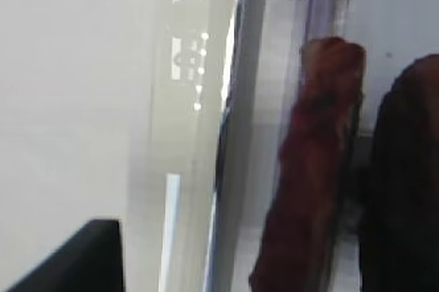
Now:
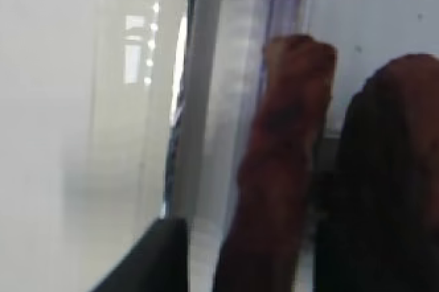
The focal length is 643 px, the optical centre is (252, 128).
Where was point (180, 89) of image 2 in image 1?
[228, 90]
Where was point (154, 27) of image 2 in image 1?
[204, 36]
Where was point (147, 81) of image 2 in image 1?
[198, 88]
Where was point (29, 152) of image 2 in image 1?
[95, 150]
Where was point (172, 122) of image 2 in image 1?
[221, 121]
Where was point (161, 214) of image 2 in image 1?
[212, 209]
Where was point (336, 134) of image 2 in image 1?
[370, 132]
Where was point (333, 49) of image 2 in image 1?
[362, 48]
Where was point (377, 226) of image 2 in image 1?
[404, 205]
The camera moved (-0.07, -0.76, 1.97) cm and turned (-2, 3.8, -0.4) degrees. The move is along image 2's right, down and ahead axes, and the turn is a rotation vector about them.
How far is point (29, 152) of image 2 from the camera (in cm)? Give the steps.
In image 1: (95, 150)
Lens distortion: small
Corrected for the turn = (95, 150) rotated by (2, -3.8, 0.4) degrees = (49, 126)
Parallax in y = 126 - 152 = -26 px
Pixels from centre = 126 - 128 = -2 px
Depth = (focal length * move down - pixels from centre * move ahead) / parallax = (643 * (-0.76) - (-2) * 1.97) / (-26) = (-488.68 - (-3.94)) / (-26) = -484.74 / (-26) = 18.6 cm
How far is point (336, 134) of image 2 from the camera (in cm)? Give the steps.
In image 1: (370, 132)
Lens distortion: small
Corrected for the turn = (370, 132) rotated by (2, -3.8, 0.4) degrees = (326, 110)
Parallax in y = 110 - 134 = -24 px
Pixels from centre = 110 - 128 = -18 px
Depth = (focal length * move down - pixels from centre * move ahead) / parallax = (643 * (-0.76) - (-18) * 1.97) / (-24) = (-488.68 - (-35.46)) / (-24) = -453.22 / (-24) = 18.9 cm
